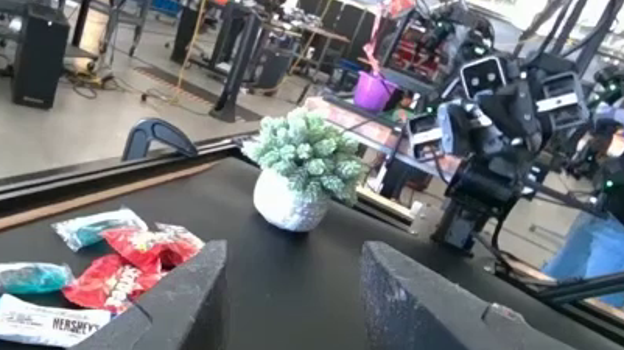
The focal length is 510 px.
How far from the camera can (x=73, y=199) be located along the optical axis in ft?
1.596

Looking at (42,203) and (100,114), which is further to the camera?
(100,114)

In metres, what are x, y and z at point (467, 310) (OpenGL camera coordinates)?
(0.022, -0.020, -0.076)

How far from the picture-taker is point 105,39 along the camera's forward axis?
4793mm

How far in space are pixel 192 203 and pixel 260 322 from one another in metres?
0.220

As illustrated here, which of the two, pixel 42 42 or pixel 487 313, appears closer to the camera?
pixel 487 313

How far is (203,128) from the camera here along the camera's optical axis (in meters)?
4.204

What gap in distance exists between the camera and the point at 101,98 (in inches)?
152.23

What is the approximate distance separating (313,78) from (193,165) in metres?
4.827

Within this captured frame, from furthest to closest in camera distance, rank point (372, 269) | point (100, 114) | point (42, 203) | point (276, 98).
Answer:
1. point (276, 98)
2. point (100, 114)
3. point (42, 203)
4. point (372, 269)

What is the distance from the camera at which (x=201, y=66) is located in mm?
5546

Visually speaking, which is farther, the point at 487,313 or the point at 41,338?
the point at 41,338

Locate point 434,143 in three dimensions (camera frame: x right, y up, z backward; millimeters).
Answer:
(145, 37, -625)

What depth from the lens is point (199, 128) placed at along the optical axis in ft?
13.657

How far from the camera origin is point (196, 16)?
17.292 ft

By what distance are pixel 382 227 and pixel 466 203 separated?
4.78 inches

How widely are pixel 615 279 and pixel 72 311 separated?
0.673 meters

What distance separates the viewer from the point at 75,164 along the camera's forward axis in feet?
8.692

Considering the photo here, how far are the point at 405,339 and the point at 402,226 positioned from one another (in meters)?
0.717

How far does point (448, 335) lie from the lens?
0.230 feet

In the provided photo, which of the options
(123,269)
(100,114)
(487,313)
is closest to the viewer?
(487,313)

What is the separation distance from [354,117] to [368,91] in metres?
0.237

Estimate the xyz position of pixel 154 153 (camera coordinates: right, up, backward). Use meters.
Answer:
(-0.226, 0.031, -0.701)
